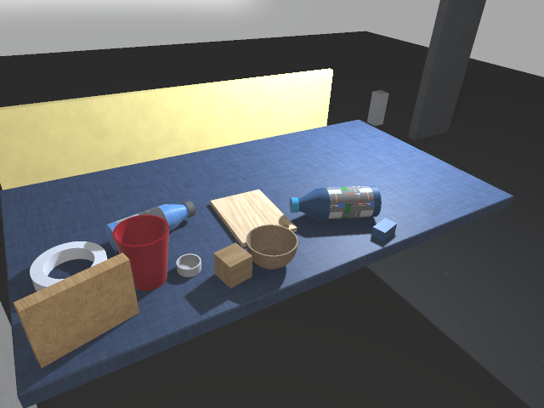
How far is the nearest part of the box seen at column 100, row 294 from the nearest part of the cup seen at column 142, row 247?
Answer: Roughly 2.1 cm
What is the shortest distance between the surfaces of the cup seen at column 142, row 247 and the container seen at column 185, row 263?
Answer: Roughly 1.6 cm
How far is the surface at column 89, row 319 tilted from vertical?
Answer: Roughly 0°
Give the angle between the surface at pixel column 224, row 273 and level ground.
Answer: Roughly 90°
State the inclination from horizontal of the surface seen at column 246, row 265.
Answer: Roughly 90°
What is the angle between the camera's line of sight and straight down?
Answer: Roughly 58°
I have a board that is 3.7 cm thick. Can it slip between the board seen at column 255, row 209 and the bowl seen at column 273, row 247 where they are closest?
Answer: Nope
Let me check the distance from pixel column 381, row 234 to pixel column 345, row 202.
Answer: Roughly 9.0 cm
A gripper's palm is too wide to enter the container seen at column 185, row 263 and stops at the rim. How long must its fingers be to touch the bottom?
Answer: Roughly 1.2 cm
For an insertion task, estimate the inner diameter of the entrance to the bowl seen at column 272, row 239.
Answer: Roughly 8.3 cm
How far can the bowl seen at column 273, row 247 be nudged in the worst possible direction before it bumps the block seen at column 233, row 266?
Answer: Roughly 0.6 cm
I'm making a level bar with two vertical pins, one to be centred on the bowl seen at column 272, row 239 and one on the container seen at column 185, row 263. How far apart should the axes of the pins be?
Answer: Roughly 14.0 cm
